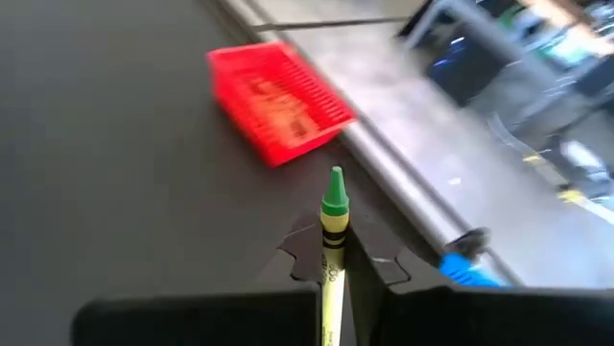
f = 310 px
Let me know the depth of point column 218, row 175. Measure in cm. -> 32.8
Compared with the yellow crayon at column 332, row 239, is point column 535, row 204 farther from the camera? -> Yes
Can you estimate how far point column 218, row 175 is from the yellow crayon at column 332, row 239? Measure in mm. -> 256
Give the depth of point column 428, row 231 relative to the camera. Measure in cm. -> 38.3
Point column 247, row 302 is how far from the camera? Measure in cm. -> 3.9
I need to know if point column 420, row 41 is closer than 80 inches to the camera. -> No
